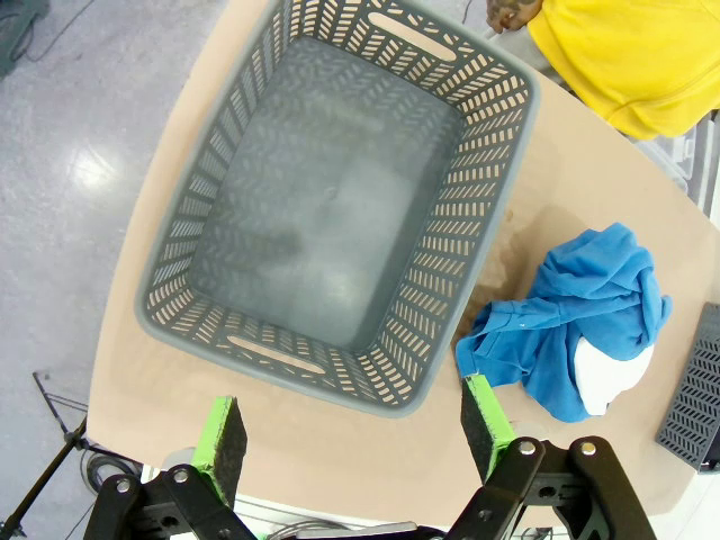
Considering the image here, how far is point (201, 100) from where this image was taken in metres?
0.354

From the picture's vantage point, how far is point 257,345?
0.328m

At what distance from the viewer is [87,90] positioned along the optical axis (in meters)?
1.043

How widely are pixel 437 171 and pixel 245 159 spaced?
7.57 inches

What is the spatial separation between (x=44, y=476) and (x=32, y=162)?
1.011 meters

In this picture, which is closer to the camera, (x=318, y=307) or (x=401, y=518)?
(x=318, y=307)

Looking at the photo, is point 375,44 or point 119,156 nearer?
point 375,44

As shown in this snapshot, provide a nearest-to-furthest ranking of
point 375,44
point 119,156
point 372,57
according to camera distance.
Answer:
point 375,44 < point 372,57 < point 119,156

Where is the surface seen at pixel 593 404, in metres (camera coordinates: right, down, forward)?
(0.264, 0.148, 0.389)

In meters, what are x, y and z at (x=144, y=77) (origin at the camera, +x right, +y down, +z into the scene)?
(-0.694, -0.634, 1.083)

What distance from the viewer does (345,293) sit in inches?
15.87

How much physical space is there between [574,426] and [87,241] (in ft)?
4.519

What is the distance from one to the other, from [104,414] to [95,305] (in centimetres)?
97.2

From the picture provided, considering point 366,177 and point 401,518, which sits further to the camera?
point 401,518

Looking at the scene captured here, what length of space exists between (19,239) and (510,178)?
4.895ft

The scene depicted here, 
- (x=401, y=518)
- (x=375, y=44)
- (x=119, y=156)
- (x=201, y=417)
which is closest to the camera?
(x=375, y=44)

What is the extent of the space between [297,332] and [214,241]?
12.1 centimetres

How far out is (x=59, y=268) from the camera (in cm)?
109.8

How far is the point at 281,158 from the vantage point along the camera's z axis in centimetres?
37.3

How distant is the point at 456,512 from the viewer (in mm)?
477

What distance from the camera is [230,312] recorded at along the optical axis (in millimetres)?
369

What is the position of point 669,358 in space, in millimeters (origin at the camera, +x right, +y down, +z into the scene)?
(533, 146, 542)

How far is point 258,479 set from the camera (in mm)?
412
